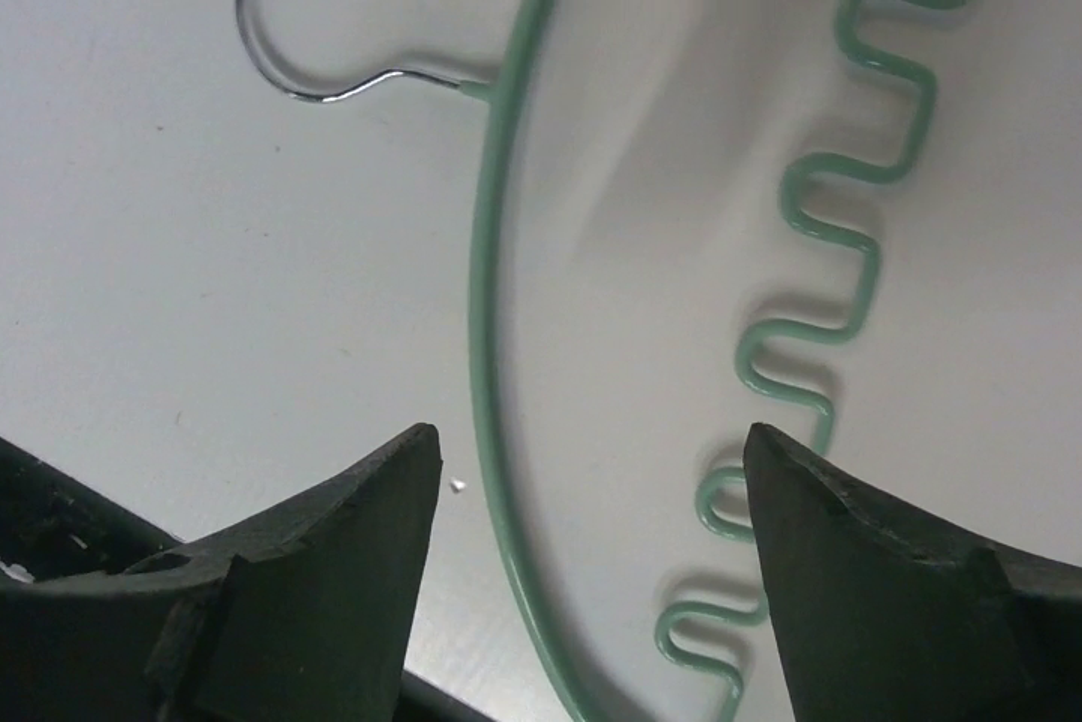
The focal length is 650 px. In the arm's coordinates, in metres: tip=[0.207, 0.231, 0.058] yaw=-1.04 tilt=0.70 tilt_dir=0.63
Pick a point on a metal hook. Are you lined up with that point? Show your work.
Metal hook: pixel (389, 74)
Going straight down, the gripper lands at: (608, 382)
Error right in the image: about -0.064 m
Error up in the image: about 0.091 m
Image right, in the arm's axes = (cos(yaw), sin(yaw)) = (cos(-1.04), sin(-1.04)) = (0.506, -0.862)
Image up, in the arm's axes = (-sin(yaw), cos(yaw)) = (0.862, 0.506)
Move = error right * image right + error up * image up = -0.064 * (0.506, -0.862) + 0.091 * (0.862, 0.506) = (0.046, 0.101) m
New position = tip + move = (0.207, 0.231) + (0.046, 0.101) = (0.253, 0.332) m
Distance to move = sqrt(0.046^2 + 0.101^2) = 0.111 m
Lined up (within 0.02 m)? 0.111 >= 0.02, so no
